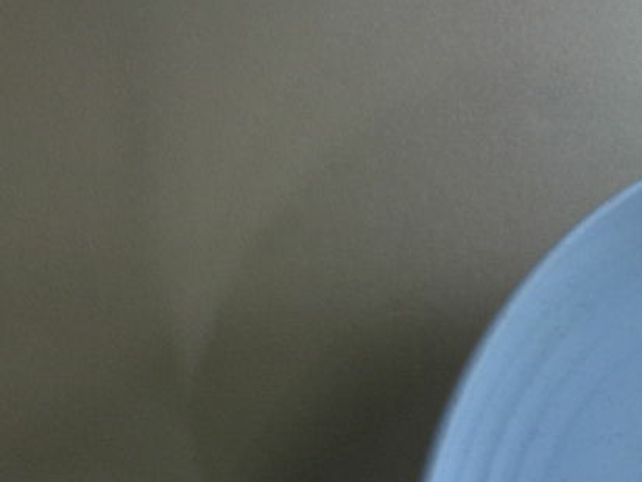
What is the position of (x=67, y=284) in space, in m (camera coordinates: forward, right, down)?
(0.181, -0.062, 0.011)

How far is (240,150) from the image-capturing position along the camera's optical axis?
196 millimetres

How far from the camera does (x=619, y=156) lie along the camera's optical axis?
238mm

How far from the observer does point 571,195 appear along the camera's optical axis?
0.231 m

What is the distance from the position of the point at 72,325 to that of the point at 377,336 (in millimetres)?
83

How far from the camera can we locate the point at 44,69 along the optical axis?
180mm

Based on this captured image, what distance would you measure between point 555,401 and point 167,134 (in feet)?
0.393

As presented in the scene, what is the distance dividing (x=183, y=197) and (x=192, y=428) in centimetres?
6.0

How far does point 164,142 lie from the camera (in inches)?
7.45

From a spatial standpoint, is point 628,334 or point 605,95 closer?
point 628,334

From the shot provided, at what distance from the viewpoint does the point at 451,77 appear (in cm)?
21.7

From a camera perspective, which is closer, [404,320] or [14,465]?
[14,465]

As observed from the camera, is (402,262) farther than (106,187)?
Yes

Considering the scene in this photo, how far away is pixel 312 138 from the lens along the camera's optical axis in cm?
20.3

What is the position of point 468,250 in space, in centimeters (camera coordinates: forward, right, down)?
(21.9, 4.5, 0.3)

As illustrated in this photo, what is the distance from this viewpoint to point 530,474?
177 millimetres

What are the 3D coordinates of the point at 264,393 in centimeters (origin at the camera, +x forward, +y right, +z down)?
(19.7, -1.5, 4.2)

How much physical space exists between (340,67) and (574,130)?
8.2cm

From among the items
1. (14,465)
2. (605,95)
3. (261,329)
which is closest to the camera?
(14,465)

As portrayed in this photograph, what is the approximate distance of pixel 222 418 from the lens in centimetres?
19.3

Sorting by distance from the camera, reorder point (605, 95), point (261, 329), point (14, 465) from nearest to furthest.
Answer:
point (14, 465), point (261, 329), point (605, 95)

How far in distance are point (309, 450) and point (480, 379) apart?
0.057 m

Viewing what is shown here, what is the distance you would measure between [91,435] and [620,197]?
0.144 metres
